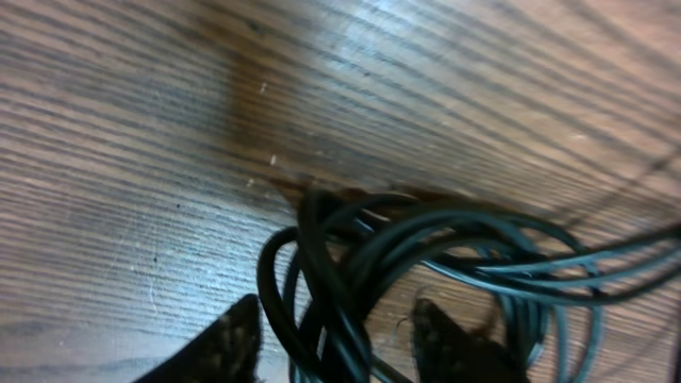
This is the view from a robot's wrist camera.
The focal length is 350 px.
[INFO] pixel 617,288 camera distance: 0.158 meters.
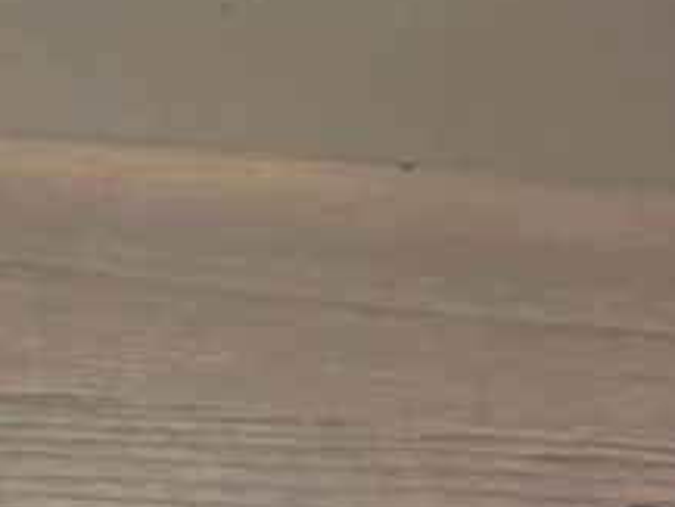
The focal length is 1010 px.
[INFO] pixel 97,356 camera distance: 0.426 meters.
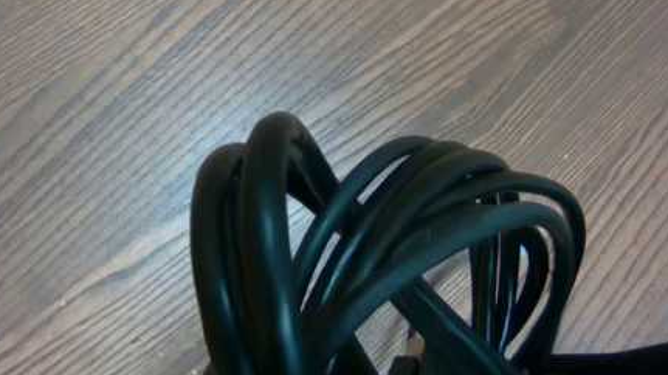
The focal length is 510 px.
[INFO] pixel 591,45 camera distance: 0.388 meters.
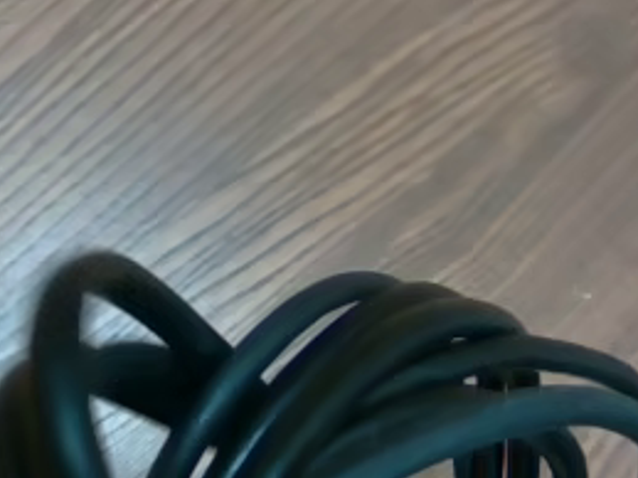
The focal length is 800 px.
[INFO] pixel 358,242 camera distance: 0.362 meters.
